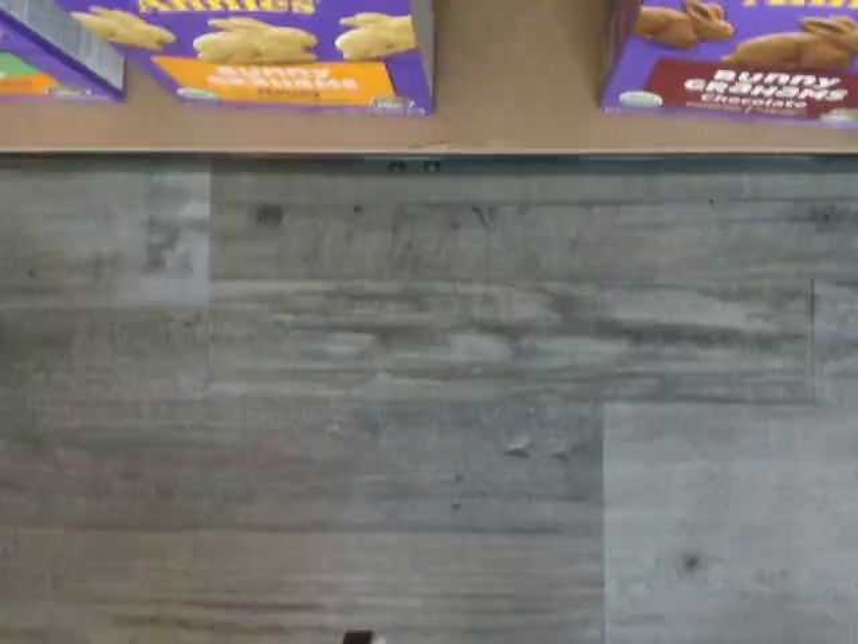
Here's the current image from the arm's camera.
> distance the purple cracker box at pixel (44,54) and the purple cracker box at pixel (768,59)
31.9 centimetres.
